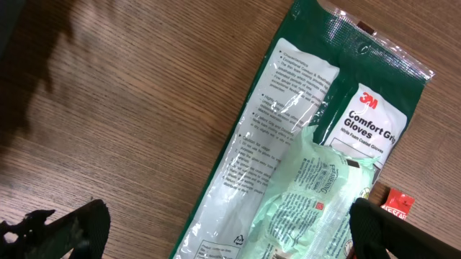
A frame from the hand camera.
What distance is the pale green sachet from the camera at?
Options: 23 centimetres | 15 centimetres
15 centimetres
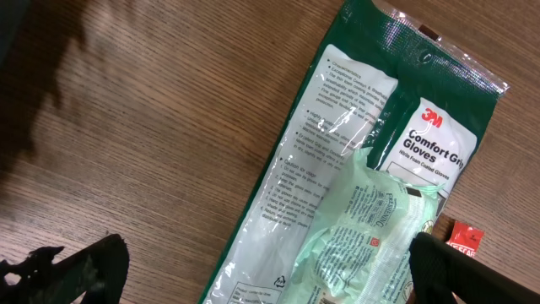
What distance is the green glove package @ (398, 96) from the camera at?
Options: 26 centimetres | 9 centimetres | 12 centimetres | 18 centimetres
18 centimetres
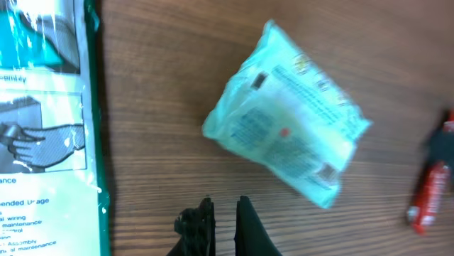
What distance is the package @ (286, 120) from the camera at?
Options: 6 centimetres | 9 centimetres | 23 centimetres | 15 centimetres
15 centimetres
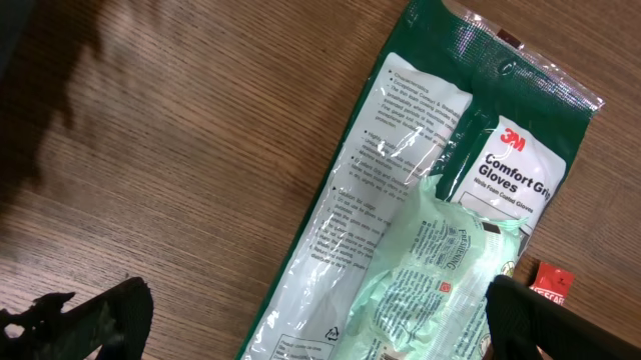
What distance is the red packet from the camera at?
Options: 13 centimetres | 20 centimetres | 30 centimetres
20 centimetres
